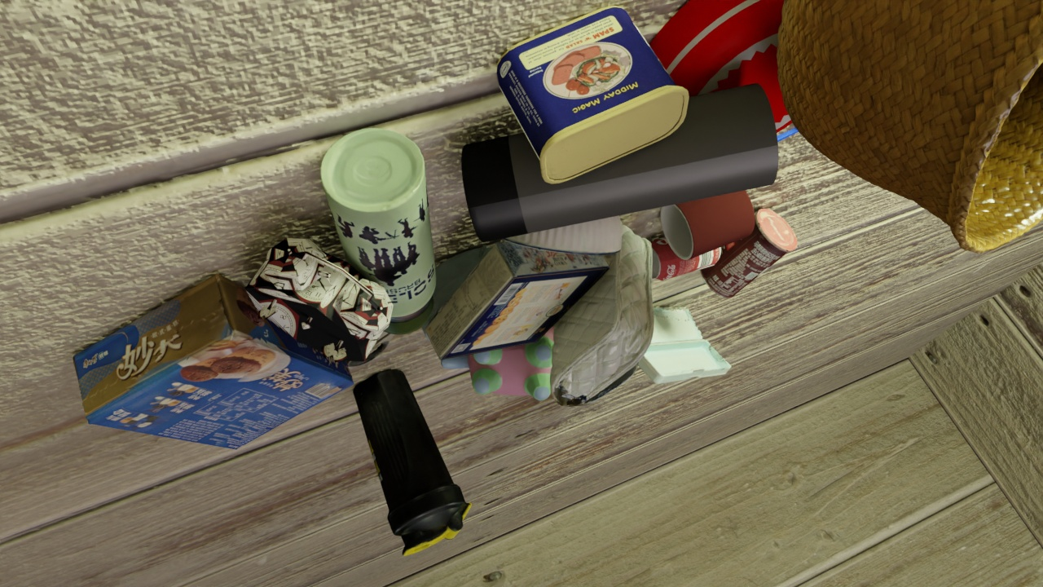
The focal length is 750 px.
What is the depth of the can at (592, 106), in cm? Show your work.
Opposite edges: (535, 154), (684, 88)
Real size parallel to the image plane ≈ 12.1 cm
Size in pixels = √((684 - 535)² + (154 - 88)²) = 163 px
Distance from the camera = focal length · real size / size in pixels = 750 · 12.1 / 163 = 55.7 cm
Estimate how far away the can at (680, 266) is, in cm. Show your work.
Opposite edges: (653, 257), (721, 253)
Real size parallel to the image plane ≈ 8.9 cm
Size in pixels = √((721 - 653)² + (257 - 253)²) = 68 px
Distance from the camera = focal length · real size / size in pixels = 750 · 8.9 / 68 = 98.2 cm
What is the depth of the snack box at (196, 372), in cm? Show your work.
Opposite edges: (74, 356), (352, 382)
Real size parallel to the image plane ≈ 26.7 cm
Size in pixels = √((352 - 74)² + (382 - 356)²) = 279 px
Distance from the camera = focal length · real size / size in pixels = 750 · 26.7 / 279 = 71.8 cm
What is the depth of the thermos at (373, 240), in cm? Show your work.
Opposite edges: (360, 130), (420, 327)
Real size parallel to the image plane ≈ 17.7 cm
Size in pixels = √((420 - 360)² + (327 - 130)²) = 206 px
Distance from the camera = focal length · real size / size in pixels = 750 · 17.7 / 206 = 64.4 cm
